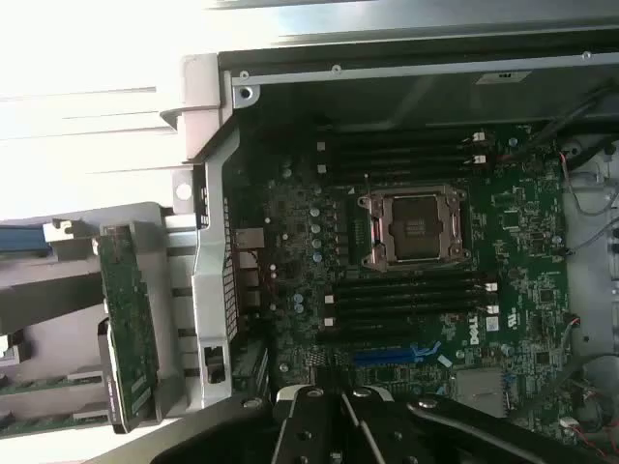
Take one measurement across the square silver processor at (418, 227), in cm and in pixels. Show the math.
True size ~ 8.3 cm
Edges: (371, 231), (460, 224)
Apparent size = sqrt((460 - 371)**2 + (231 - 224)**2) = 89 px
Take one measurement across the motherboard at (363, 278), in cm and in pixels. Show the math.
True size ~ 30.1 cm
Edges: (245, 285), (566, 268)
Apparent size = sqrt((566 - 245)**2 + (285 - 268)**2) = 321 px
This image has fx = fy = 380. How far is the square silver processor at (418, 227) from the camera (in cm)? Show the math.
Distance from the camera = focal length * true size / apparent size = 380 * 8.3 / 89 = 35.4 cm
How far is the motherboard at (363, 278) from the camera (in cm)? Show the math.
Distance from the camera = focal length * true size / apparent size = 380 * 30.1 / 321 = 35.6 cm
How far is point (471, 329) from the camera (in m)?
0.356
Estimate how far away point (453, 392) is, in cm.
35.5
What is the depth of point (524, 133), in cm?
35.7
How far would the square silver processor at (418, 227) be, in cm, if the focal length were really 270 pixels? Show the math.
Distance from the camera = focal length * true size / apparent size = 270 * 8.3 / 89 = 25.2 cm
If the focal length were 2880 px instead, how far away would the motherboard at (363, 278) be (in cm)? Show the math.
Distance from the camera = focal length * true size / apparent size = 2880 * 30.1 / 321 = 270.1 cm
